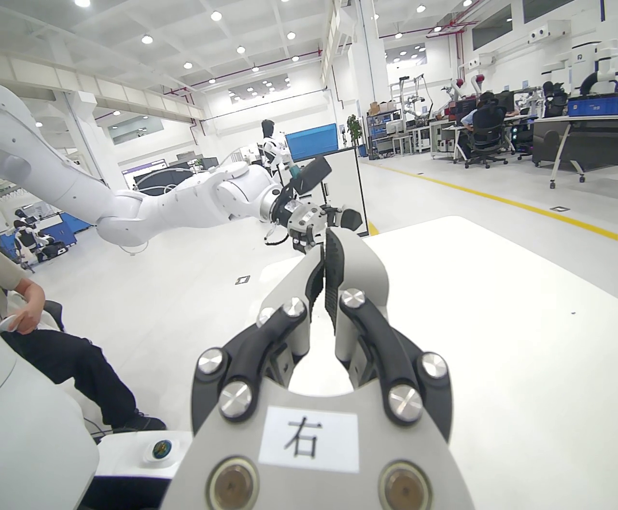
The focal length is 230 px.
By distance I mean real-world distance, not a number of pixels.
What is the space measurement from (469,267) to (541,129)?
365.4 centimetres

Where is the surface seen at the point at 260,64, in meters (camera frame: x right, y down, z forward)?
(-1.245, -4.605, 5.892)

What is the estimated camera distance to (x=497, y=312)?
32.2cm

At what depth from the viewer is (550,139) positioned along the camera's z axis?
8.334ft

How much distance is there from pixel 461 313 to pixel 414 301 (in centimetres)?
7.3

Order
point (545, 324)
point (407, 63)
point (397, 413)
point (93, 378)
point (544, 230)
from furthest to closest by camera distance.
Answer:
1. point (407, 63)
2. point (544, 230)
3. point (93, 378)
4. point (545, 324)
5. point (397, 413)

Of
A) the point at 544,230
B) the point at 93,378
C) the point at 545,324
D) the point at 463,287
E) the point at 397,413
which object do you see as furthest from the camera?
the point at 544,230

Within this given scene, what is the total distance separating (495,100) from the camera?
3.43m

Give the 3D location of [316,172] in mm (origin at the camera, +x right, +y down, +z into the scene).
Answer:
(12, -103, 344)

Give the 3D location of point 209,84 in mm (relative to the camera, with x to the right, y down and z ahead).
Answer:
(-2613, -4150, 5946)

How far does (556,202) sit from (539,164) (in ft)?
5.47

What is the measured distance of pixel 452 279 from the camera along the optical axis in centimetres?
41.5

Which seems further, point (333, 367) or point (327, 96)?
point (327, 96)

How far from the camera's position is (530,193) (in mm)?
2282

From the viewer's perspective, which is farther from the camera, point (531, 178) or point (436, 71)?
point (436, 71)

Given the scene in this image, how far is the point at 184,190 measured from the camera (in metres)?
0.46

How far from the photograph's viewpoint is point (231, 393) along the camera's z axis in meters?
0.06

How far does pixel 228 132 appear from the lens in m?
6.13

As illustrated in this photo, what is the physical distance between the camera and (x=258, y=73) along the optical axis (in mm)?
5928

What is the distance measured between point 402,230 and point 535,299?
0.37 metres

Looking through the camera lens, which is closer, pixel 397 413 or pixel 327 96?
pixel 397 413

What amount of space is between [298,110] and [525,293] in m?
6.82

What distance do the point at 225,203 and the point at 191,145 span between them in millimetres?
6709
